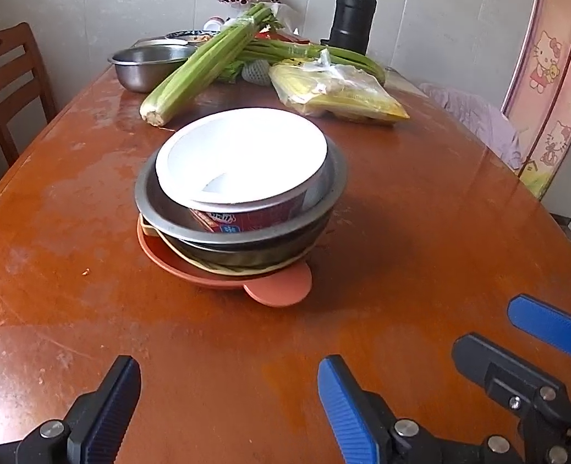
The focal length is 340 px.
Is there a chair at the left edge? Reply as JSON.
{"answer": true}

From the camera, how far is the wooden table at column 427, row 196? Roughly is fine.
396 mm

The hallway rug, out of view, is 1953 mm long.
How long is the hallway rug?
The hallway rug is 1953 mm long.

Can you tell how far point column 11, row 180 is from the camera? Roughly is fine.
287 mm

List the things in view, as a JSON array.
["wooden table", "white bowl", "metal bowls", "reddish plate", "green stalks", "plastic bag with yellow contents", "black cylindrical object", "wooden chair", "pink Hello Kitty curtain or panel", "black and blue gripper fingers"]

depth of the white bowl at column 241, row 159 relative to the steel bowl at column 263, row 241, how much more
Roughly is fine.
67 mm

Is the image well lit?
Yes, the scene is bright, with light reflecting off the tabletop.

If I'm looking through this camera, how far away is the terracotta plate at column 274, row 285? Roughly is fine.
206 mm

